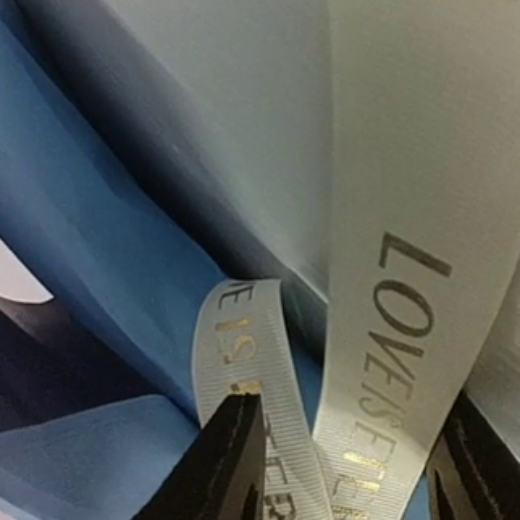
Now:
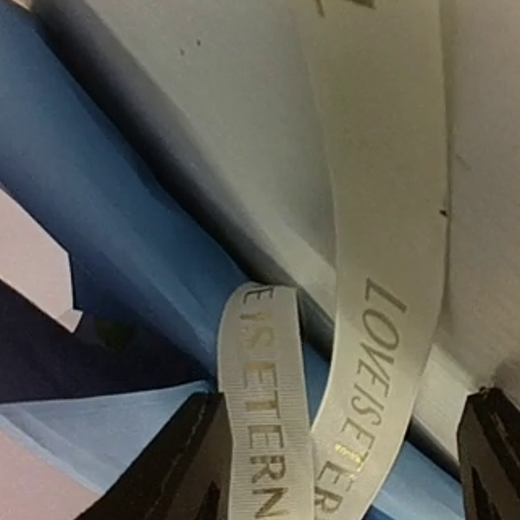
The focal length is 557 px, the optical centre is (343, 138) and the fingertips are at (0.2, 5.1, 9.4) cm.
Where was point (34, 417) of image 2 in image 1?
out of view
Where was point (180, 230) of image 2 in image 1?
[148, 233]
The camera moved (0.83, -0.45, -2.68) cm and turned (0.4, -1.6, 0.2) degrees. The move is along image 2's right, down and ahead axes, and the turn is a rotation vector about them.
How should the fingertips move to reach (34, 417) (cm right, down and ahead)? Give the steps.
In image 1: out of view, so can't triangulate
Depth ≈ 9.8 cm
Right of the camera ≈ -6.7 cm
Down from the camera ≈ 6.0 cm
Offset = (right, down, depth) - fingertips = (-6.7, 6.0, 9.8) - (0.2, 5.1, 9.4) = (-6.9, 0.9, 0.4) cm
If I closed now, would that point be between the fingertips? no
